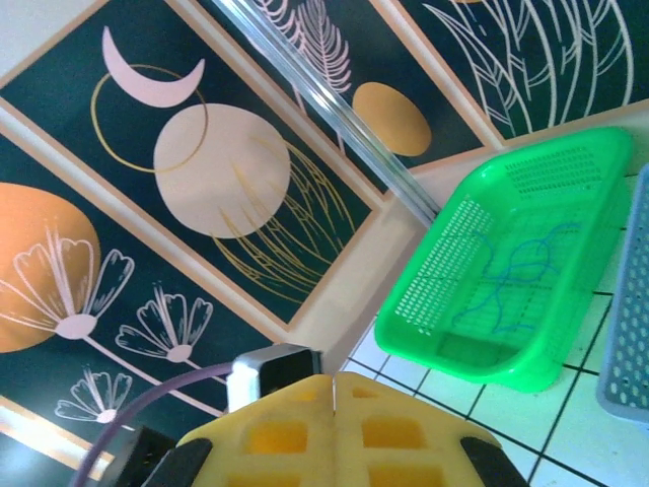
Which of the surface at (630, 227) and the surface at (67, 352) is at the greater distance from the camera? the surface at (67, 352)
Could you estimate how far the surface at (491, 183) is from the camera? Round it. approx. 67 cm
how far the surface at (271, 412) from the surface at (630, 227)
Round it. approx. 45 cm
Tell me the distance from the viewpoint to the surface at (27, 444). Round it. approx. 62 cm
